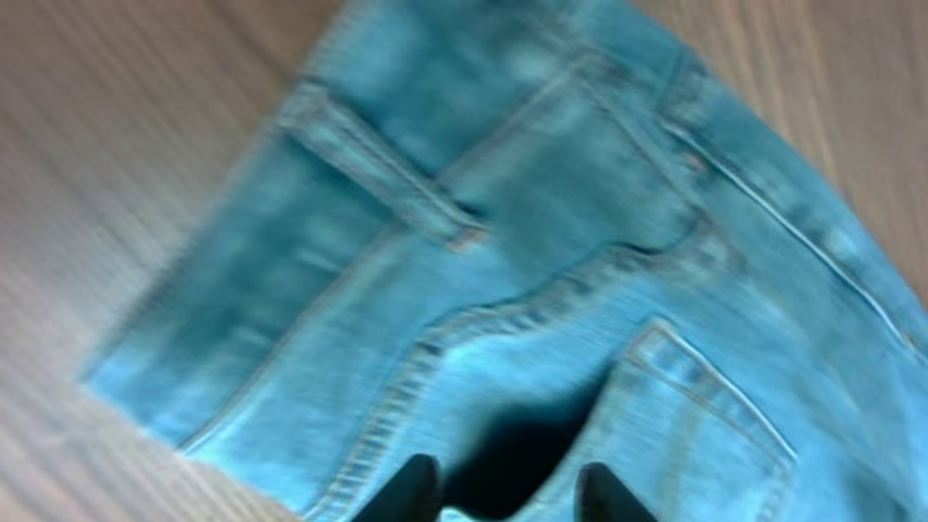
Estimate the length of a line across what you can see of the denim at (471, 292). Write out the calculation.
True size ≈ 31.8 cm
Opposite edges: (152, 292), (910, 292)
Size in pixels = 910 - 152 = 758 px
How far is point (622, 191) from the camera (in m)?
0.20
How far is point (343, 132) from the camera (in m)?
0.18
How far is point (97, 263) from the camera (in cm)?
18.8
